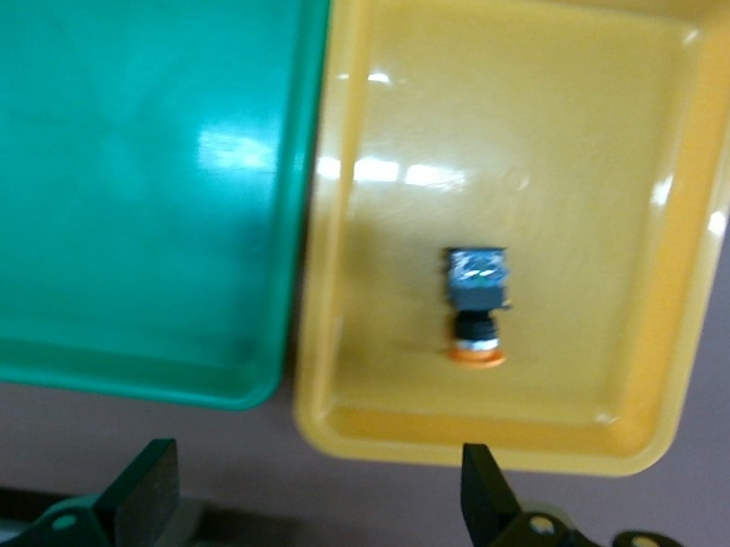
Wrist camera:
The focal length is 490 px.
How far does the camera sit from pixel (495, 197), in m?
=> Around 0.330 metres
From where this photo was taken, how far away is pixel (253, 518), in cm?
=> Around 35.3 centimetres
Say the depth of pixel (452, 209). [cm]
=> Around 33.0 centimetres
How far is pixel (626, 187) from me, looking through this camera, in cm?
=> Around 33.6 centimetres
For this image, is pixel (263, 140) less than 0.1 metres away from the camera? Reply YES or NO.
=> NO
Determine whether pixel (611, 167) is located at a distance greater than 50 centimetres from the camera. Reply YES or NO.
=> NO
